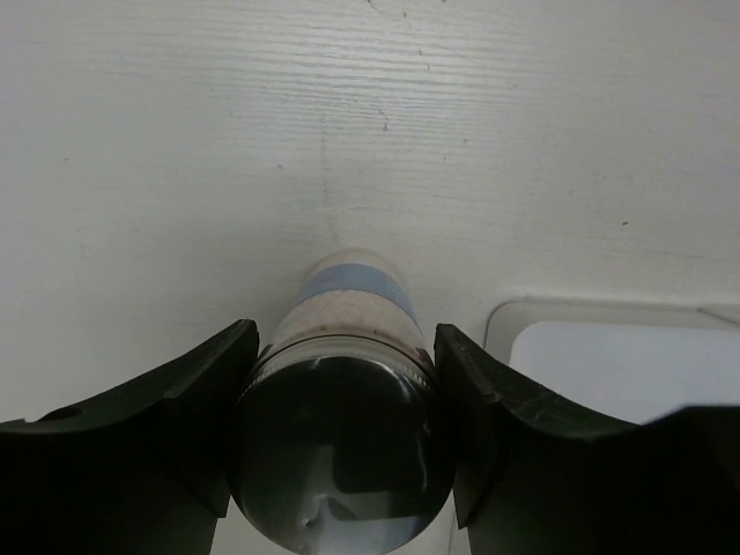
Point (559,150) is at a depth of 9.5 inches.
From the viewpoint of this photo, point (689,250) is 10.3 inches away.
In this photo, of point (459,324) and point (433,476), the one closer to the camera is point (433,476).
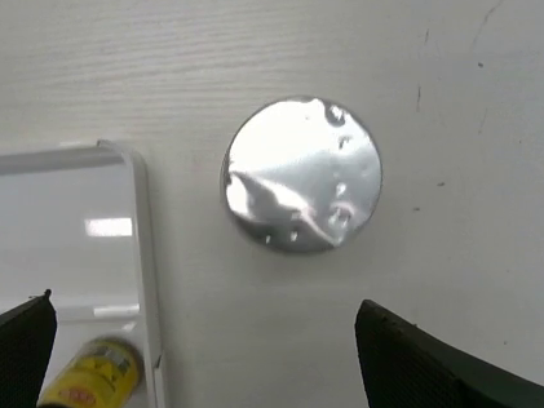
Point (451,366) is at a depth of 3.8 inches.
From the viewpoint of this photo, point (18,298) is 12.5 inches away.
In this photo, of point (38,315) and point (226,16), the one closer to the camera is point (38,315).
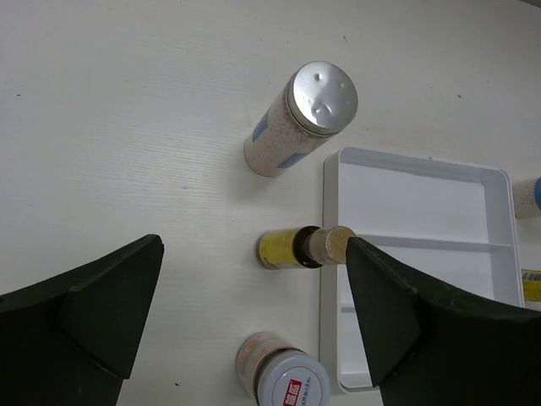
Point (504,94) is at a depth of 21.2 inches.
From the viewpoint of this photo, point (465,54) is 20.7 inches away.
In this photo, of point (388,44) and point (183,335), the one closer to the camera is point (183,335).
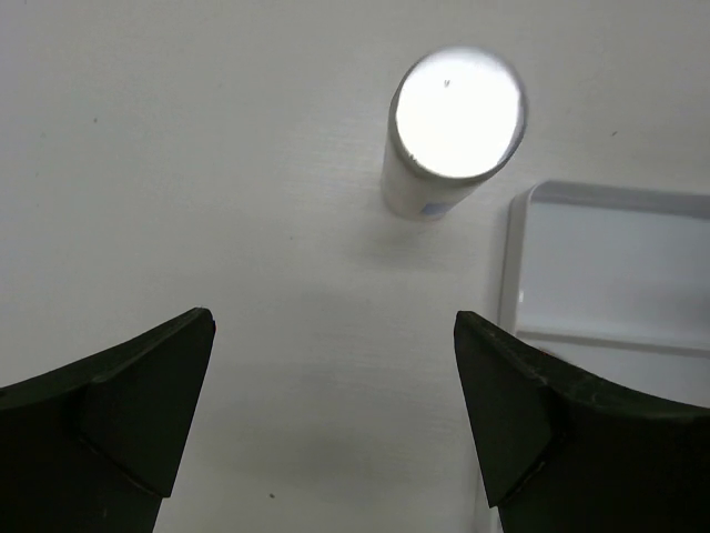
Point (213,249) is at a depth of 13.3 inches.
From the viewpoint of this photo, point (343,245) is 13.1 inches away.
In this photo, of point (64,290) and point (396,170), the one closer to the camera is point (396,170).
